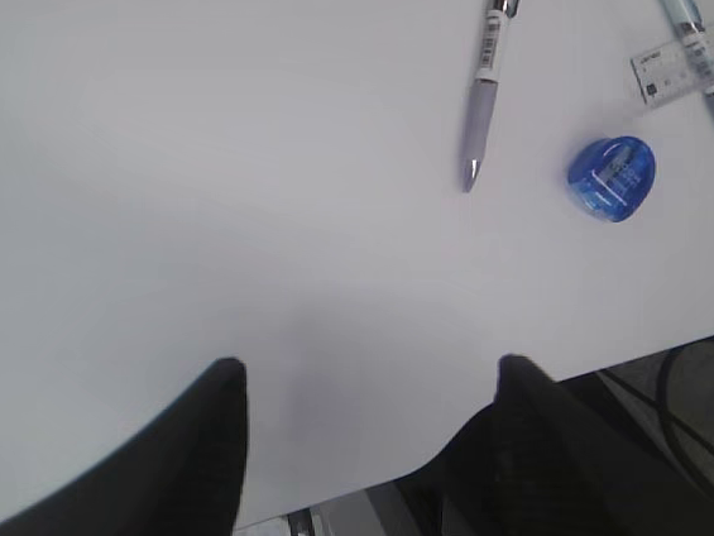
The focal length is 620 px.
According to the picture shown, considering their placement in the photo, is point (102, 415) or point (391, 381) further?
point (391, 381)

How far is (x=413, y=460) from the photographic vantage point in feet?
1.079

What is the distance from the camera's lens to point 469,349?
0.327m

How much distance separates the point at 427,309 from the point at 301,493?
11.2cm

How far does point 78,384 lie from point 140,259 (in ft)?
0.209

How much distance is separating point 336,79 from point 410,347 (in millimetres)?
138

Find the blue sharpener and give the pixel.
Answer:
[611,181]

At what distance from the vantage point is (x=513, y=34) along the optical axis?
1.015 ft

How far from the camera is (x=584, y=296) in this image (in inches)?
13.23

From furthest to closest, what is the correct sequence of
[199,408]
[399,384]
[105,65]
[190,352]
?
[399,384], [190,352], [105,65], [199,408]

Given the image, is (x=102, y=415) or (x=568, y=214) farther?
(x=568, y=214)

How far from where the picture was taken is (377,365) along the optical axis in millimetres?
318

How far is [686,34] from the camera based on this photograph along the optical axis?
321 millimetres

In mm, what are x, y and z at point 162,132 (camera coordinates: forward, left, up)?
(283, 89, 62)

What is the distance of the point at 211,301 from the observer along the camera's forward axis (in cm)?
29.7

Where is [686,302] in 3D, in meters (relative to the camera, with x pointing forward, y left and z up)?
(0.349, -0.183, -0.019)

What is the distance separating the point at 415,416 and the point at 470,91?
0.168 meters

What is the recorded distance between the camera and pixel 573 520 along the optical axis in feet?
0.274
